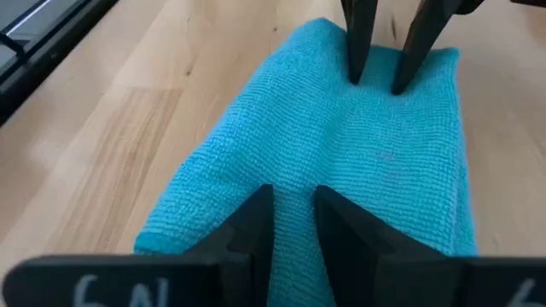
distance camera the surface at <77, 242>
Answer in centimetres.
11.0
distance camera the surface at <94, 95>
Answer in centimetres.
16.3
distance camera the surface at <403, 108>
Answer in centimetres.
13.2
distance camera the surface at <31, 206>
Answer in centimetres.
12.0
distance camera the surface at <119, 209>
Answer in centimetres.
11.8
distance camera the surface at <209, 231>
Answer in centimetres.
9.0
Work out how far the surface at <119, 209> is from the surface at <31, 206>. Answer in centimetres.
4.0
